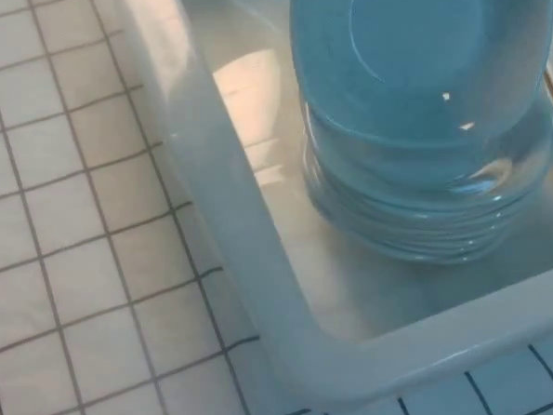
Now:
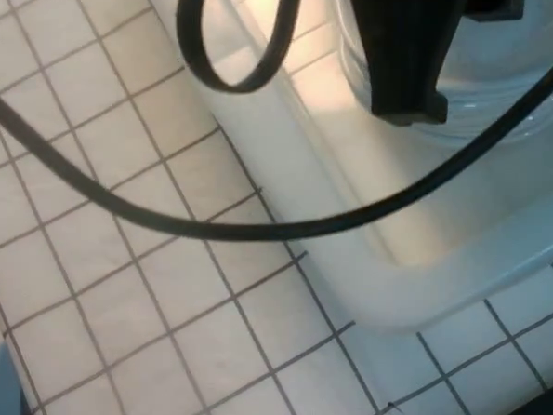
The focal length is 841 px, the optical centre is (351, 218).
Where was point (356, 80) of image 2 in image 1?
[314, 180]
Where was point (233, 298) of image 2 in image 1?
[154, 380]
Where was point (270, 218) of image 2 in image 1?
[207, 306]
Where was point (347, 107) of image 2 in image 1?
[298, 212]
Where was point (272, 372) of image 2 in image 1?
out of view
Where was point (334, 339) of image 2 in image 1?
out of view
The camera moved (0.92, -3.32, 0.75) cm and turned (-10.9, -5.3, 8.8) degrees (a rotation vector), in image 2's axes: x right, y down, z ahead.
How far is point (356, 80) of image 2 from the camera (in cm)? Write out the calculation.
Match in image 1: (314, 180)
Lens distortion: small
Corrected for the turn = (314, 180) rotated by (10.9, 5.3, -8.8) degrees = (374, 17)
Parallax in y = 17 − 80 = -63 px
Pixels from centre = 17 − 218 = -201 px
Depth = (focal length × move down − pixels from centre × move ahead) / parallax = (841 × (-3.32) − (-201) × 0.75) / (-63) = (-2792.12 − (-150.75)) / (-63) = -2641.37 / (-63) = 41.9 cm
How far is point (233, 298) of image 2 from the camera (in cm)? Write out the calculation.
Match in image 1: (154, 380)
Lens distortion: small
Corrected for the turn = (154, 380) rotated by (10.9, 5.3, -8.8) degrees = (252, 238)
Parallax in y = 238 − 298 = -60 px
Pixels from centre = 238 − 218 = 20 px
Depth = (focal length × move down − pixels from centre × move ahead) / parallax = (841 × (-3.32) − 20 × 0.75) / (-60) = (-2792.12 − 15) / (-60) = -2807.12 / (-60) = 46.8 cm
